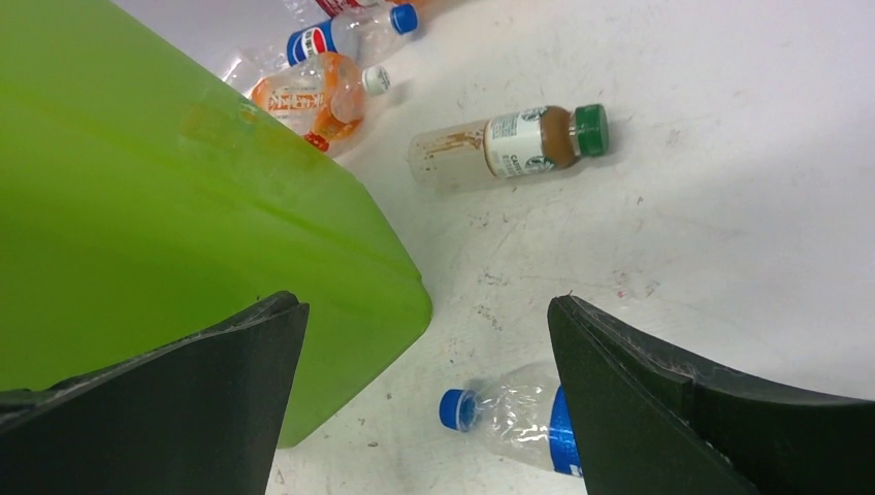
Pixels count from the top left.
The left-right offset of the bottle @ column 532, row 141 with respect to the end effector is 81 millimeters to the right.
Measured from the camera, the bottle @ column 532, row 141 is 350 millimeters away.
